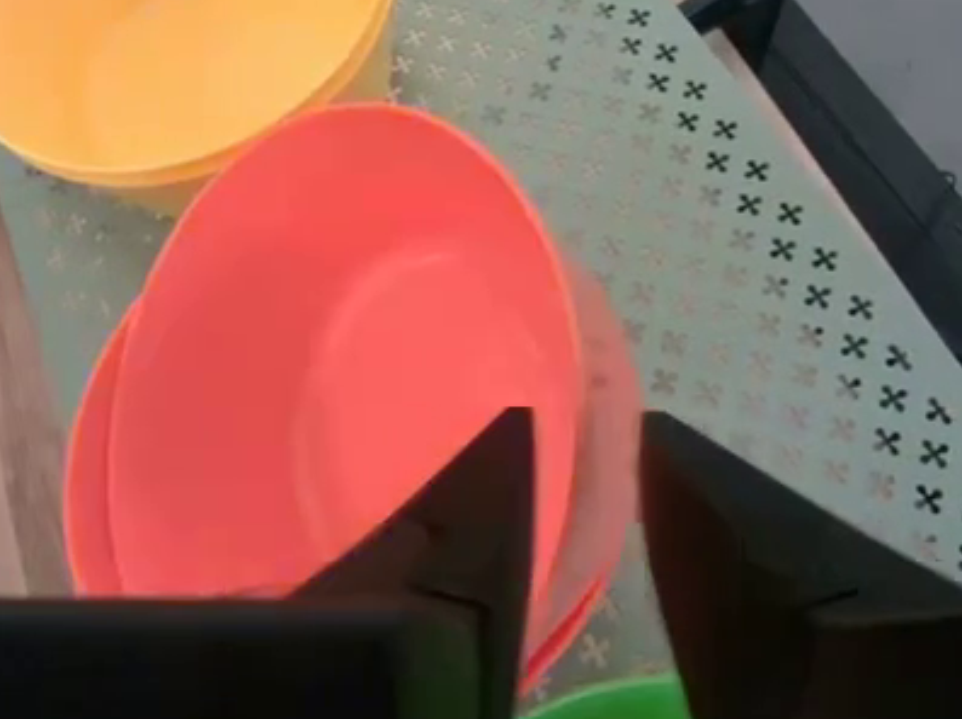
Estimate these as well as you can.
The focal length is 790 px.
Operator: how far till the fingertips are even with the red bowl located at (340, 349)
Robot: 3.2 inches
Operator: Which way to the red bowl located at (340, 349) from the tool tip, left or right?
Robot: left
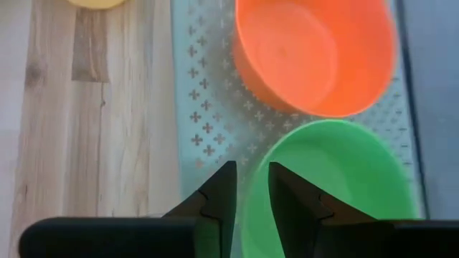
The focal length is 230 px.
Operator: how far till the fingertips are even with the orange bowl located at (315, 53)
Robot: 4.2 inches
Operator: Which way to the orange bowl located at (315, 53) from the tool tip, left or right?
Robot: right
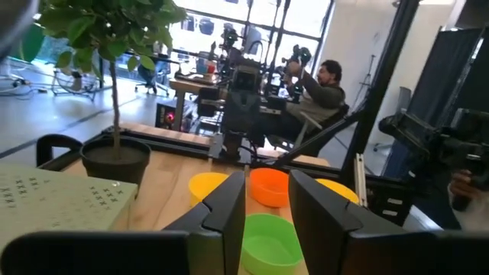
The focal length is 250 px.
Operator: how far till the fingertips are even with the green bowl located at (267, 241)
Robot: 10.6 inches
